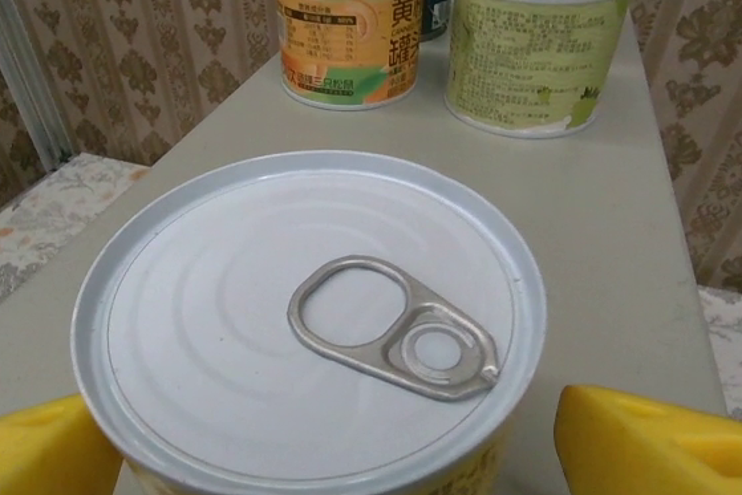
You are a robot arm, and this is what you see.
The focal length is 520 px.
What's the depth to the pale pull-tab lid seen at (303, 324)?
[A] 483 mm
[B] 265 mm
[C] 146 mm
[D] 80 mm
[D]
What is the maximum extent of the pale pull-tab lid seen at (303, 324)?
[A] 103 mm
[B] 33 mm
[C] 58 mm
[B]
